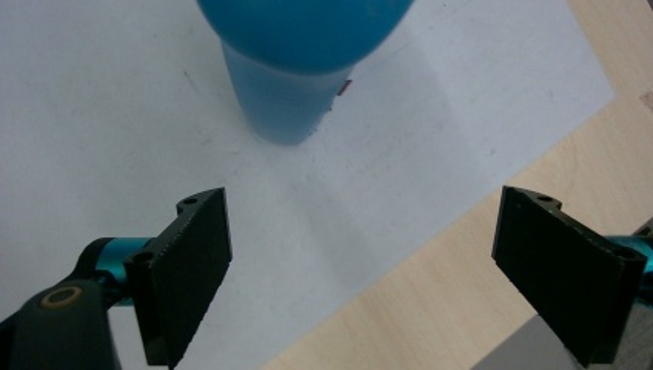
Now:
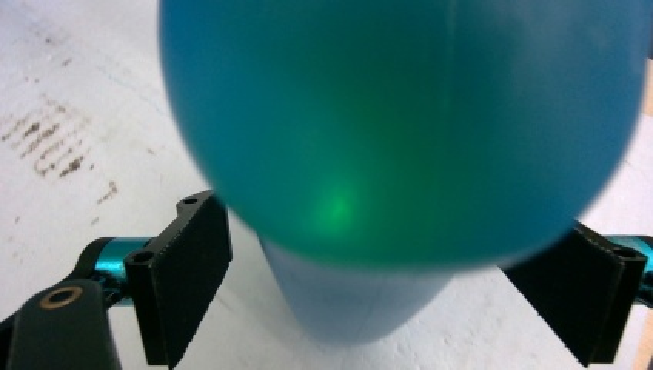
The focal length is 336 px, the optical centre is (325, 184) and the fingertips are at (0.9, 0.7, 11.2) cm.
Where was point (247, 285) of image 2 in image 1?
[213, 80]
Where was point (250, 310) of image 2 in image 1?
[212, 95]
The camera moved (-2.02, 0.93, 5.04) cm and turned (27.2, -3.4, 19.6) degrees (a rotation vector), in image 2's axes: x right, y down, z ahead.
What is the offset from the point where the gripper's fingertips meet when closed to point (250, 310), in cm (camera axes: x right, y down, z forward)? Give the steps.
Same point in image 1: (212, 95)
Lens distortion: small
Without the rotation = (212, 95) rotated by (-27.2, 3.4, -19.6) degrees = (237, 295)
Parallax in y = 295 − 310 = -15 px
Pixels from centre = 295 − 184 = 111 px
Depth = (focal length × move down − pixels from centre × move ahead) / parallax = (336 × 0.93 − 111 × 5.04) / (-15) = (312.48 − 559.44) / (-15) = -246.96 / (-15) = 16.5 cm
Right of the camera = (x − centre x) × depth / focal length = (250 − 325) × 16.5 / 336 = -3.7 cm
Down from the camera = (y − centre y) × depth / focal length = (310 − 184) × 16.5 / 336 = 6.2 cm
From the fingertips = (right, down, depth) − fingertips = (-3.7, 6.2, 16.5) − (0.9, 0.7, 11.2) = (-4.6, 5.5, 5.3) cm
Between the fingers? no
